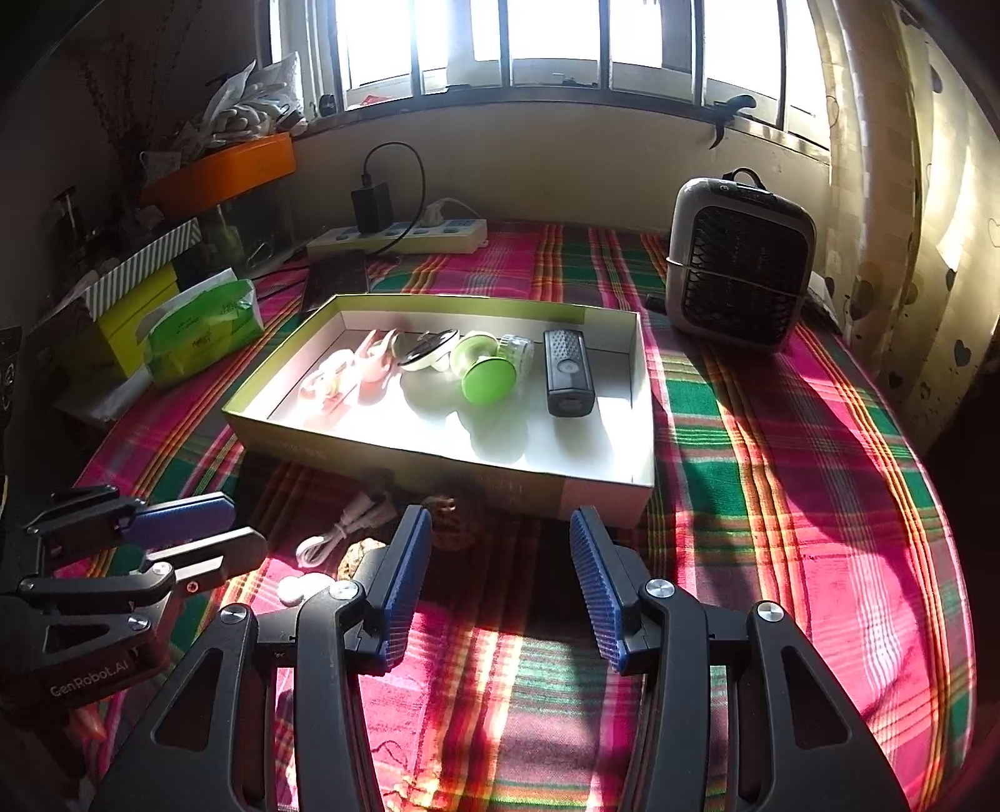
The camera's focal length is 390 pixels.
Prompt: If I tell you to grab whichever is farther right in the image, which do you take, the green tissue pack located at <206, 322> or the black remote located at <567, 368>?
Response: the black remote

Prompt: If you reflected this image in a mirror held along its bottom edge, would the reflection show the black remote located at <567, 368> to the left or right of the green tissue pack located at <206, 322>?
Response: right

